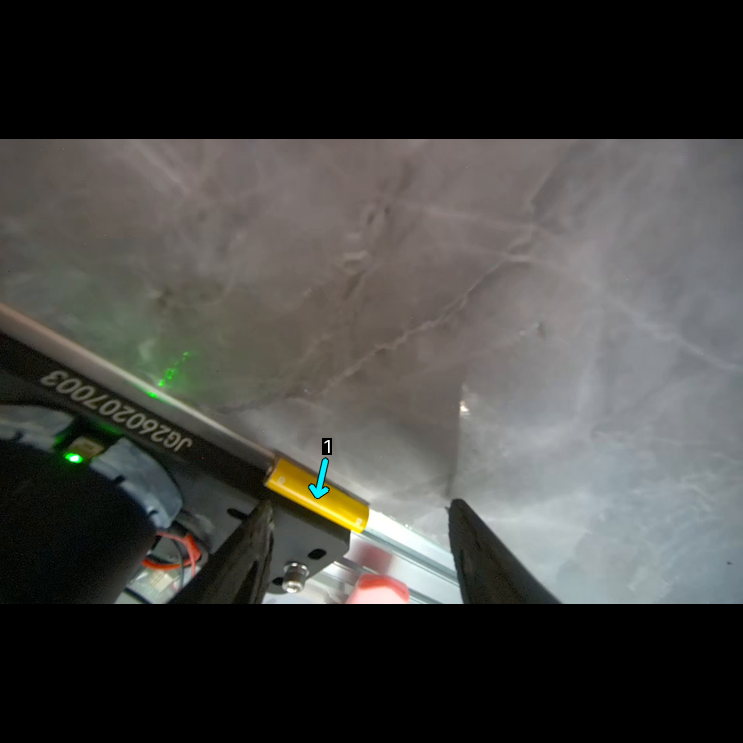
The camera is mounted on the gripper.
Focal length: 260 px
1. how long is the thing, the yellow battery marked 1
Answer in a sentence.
End to end, the yellow battery marked 1 spans about 44 mm.
